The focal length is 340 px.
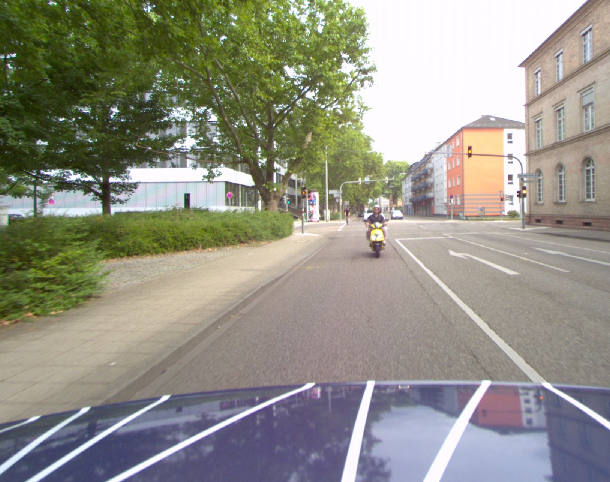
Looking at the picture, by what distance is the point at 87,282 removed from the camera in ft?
20.0

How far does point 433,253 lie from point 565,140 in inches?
666

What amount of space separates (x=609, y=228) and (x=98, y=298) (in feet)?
72.9

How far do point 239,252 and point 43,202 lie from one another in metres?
8.84

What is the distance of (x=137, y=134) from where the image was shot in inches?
938

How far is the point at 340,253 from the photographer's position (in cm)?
1326

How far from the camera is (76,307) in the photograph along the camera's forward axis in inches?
226

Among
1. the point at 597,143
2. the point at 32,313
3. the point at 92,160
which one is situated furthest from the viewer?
the point at 92,160

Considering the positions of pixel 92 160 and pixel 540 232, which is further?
pixel 92 160

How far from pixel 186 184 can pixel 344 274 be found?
40422 millimetres

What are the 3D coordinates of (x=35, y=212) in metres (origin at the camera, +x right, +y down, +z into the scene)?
(-3.67, -0.44, 5.64)

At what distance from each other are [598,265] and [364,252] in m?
7.72

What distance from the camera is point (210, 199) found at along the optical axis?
149ft

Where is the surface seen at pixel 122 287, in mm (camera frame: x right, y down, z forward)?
(-3751, 949, 8342)

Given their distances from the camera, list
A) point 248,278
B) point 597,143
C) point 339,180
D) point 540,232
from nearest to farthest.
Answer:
point 248,278, point 597,143, point 540,232, point 339,180

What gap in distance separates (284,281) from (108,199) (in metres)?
20.5

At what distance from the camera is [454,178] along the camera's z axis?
46748mm

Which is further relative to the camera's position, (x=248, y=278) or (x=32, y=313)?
(x=248, y=278)

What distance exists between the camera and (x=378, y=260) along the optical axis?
11.0m

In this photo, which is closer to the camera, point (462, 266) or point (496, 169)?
point (462, 266)

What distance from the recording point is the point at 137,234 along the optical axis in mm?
13256

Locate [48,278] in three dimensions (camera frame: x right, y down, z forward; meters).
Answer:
(-3.46, 0.48, 5.65)

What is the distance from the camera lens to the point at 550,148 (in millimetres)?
21313
